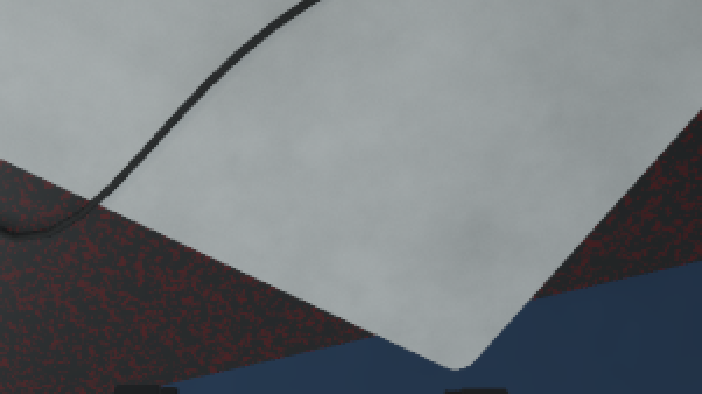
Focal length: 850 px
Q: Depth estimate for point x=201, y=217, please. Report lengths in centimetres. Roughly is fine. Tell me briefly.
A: Point x=201, y=217 lies at roughly 41 centimetres from the camera.
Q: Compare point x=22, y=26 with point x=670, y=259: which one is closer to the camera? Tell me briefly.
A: Between point x=22, y=26 and point x=670, y=259, the lens is nearest to point x=22, y=26.
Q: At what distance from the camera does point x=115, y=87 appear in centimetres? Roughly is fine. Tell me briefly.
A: The depth of point x=115, y=87 is 37 centimetres.
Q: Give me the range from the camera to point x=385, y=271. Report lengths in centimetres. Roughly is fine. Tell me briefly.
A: In this image, the depth of point x=385, y=271 is roughly 44 centimetres.
